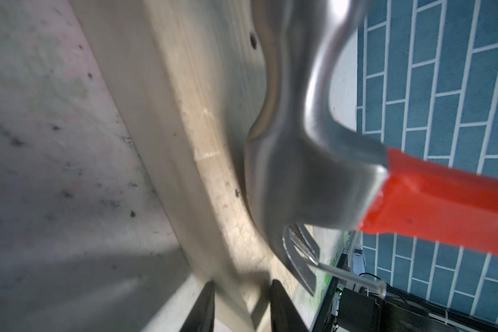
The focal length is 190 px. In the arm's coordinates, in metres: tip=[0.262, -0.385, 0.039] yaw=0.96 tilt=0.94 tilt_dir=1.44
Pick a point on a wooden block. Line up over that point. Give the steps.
Wooden block: at (182, 65)
Going straight down, the gripper lands at: (242, 283)
Gap right in the picture ≈ -0.039 m
Gap up in the picture ≈ 0.083 m
Picture right, in the arm's axes = (cos(yaw), sin(yaw)) = (cos(0.96), sin(0.96)) = (0.574, 0.819)
Picture up, in the arm's axes = (-sin(yaw), cos(yaw)) = (-0.819, 0.574)
Move = gap right × picture right + gap up × picture up = -0.039 × (0.574, 0.819) + 0.083 × (-0.819, 0.574) = (-0.090, 0.016) m
Target = tip + move = (0.262, -0.385) + (-0.090, 0.016) = (0.172, -0.369) m
Distance to move = √((-0.090)² + 0.016²) = 0.091 m
Lined up before the move (within 0.02 m)? 0.091 ≥ 0.02, so no
